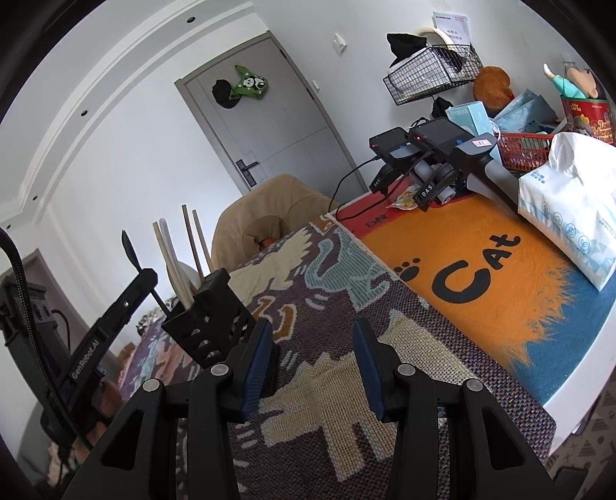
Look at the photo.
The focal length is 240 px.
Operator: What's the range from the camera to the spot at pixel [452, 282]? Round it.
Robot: 0.2 metres
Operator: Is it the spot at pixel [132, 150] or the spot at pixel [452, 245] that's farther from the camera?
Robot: The spot at pixel [132, 150]
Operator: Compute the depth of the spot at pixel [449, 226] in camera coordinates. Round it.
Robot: 0.3 metres
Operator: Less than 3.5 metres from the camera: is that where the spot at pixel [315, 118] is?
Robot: Yes
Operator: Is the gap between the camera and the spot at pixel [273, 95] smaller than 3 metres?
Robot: Yes
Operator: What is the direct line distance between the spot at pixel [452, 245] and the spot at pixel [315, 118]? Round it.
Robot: 1.7 metres
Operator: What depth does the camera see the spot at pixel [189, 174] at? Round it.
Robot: 1.6 metres
